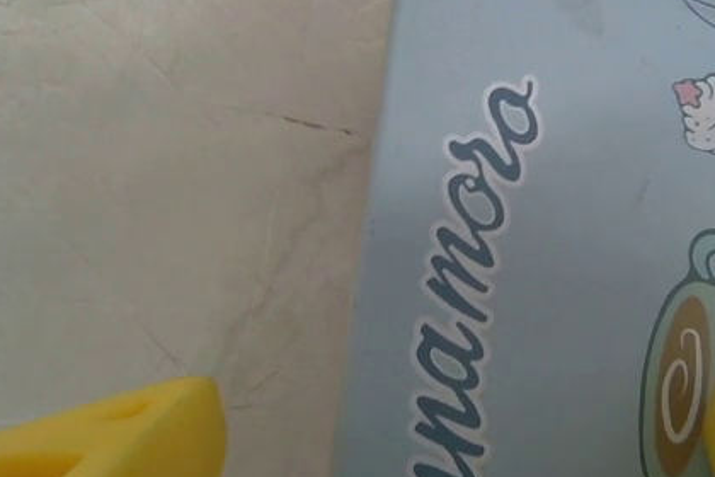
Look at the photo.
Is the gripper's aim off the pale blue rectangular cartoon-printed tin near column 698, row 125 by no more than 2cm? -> No
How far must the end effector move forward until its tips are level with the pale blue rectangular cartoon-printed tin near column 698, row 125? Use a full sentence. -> The approach depth from the fingertips to the pale blue rectangular cartoon-printed tin near column 698, row 125 is about 2.6cm.
